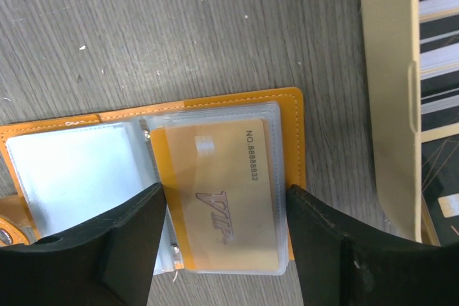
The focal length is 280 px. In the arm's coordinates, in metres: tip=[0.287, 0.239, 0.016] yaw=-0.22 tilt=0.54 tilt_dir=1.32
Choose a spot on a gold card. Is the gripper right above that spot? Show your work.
Gold card: pixel (211, 154)
Spot straight below the gripper: (224, 189)
Error right in the picture ≈ -0.006 m
Error up in the picture ≈ 0.025 m
Picture right, in the arm's axes = (cos(yaw), sin(yaw)) = (cos(-0.22), sin(-0.22)) = (0.976, -0.218)
Picture up, in the arm's axes = (-sin(yaw), cos(yaw)) = (0.218, 0.976)
Move = error right · picture right + error up · picture up = -0.006 · (0.976, -0.218) + 0.025 · (0.218, 0.976) = (0.000, 0.026) m
Target = tip + move = (0.287, 0.239) + (0.000, 0.026) = (0.287, 0.265) m
Distance to move = √(0.000² + 0.026²) = 0.026 m
Lined up (within 0.02 m)? 0.026 ≥ 0.02, so no
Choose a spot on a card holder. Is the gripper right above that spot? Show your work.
Card holder: pixel (81, 159)
Spot straight below the gripper: (224, 189)
Error right in the picture ≈ -0.071 m
Error up in the picture ≈ 0.020 m
Picture right, in the arm's axes = (cos(yaw), sin(yaw)) = (cos(-0.22), sin(-0.22)) = (0.976, -0.218)
Picture up, in the arm's axes = (-sin(yaw), cos(yaw)) = (0.218, 0.976)
Move = error right · picture right + error up · picture up = -0.071 · (0.976, -0.218) + 0.020 · (0.218, 0.976) = (-0.065, 0.035) m
Target = tip + move = (0.287, 0.239) + (-0.065, 0.035) = (0.222, 0.274) m
Distance to move = √((-0.065)² + 0.035²) = 0.074 m
Lined up (within 0.02 m)? 0.074 ≥ 0.02, so no
